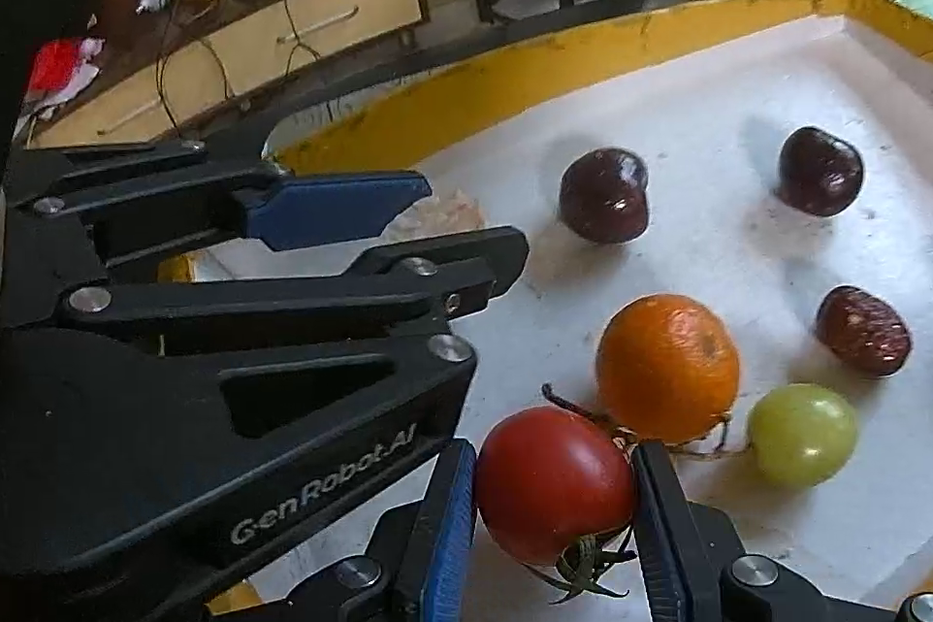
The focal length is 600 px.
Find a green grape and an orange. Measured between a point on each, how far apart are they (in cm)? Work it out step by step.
Green grape: pixel (804, 430), depth: about 12.7 cm
Orange: pixel (669, 369), depth: about 13.0 cm
Difference in the image plane: about 3.6 cm
Depth difference = 13.0 - 12.7 = 0.3 cm
Distance = sqrt(difference in the image plane^2 + depth difference^2) = sqrt(3.6^2 + 0.3^2) = 3.6 cm
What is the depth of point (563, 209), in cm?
18.0
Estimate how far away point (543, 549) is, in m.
0.11
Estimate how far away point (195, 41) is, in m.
1.25
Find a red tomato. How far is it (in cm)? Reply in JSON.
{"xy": [550, 477], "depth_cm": 10.6}
